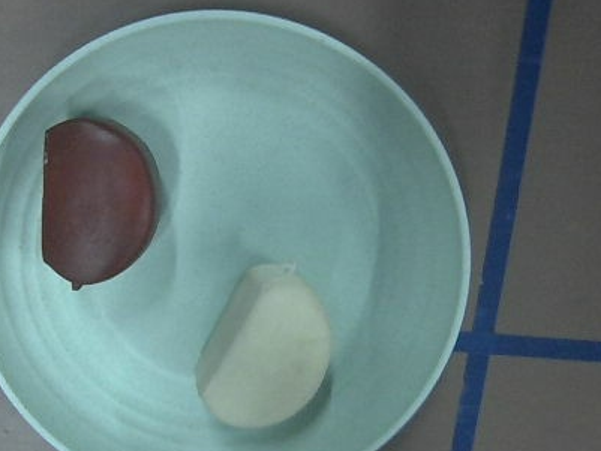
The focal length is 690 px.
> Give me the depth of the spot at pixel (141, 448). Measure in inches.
11.7 inches
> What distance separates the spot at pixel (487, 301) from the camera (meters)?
0.315 meters
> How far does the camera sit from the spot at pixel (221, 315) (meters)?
0.299 meters
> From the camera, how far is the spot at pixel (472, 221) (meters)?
0.307 meters
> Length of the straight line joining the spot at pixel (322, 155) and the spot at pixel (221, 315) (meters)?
0.081 meters
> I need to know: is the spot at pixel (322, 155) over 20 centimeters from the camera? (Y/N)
Y
